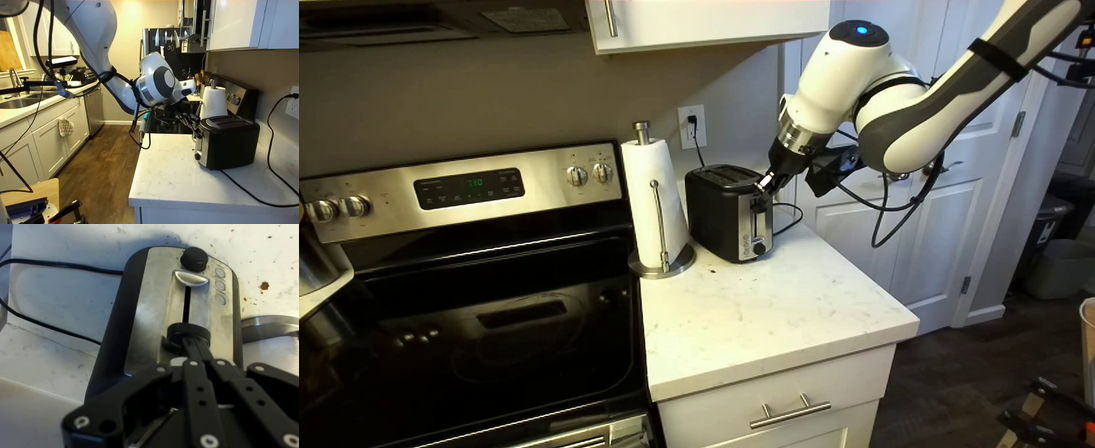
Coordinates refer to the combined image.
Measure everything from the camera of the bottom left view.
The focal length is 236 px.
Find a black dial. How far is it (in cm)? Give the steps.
Location: (194, 259)
Opposite edges: (182, 255), (206, 263)
Size in pixels = √((206 - 182)² + (263 - 255)²) = 25 px
Real size ≈ 2.6 cm
Distance = focal length × real size / size in pixels = 236 × 2.6 / 25 = 24.5 cm
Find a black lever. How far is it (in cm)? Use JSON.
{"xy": [188, 333], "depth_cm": 17.6}
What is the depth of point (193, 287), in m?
0.233
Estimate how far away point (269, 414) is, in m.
0.081
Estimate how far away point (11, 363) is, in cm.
44.9
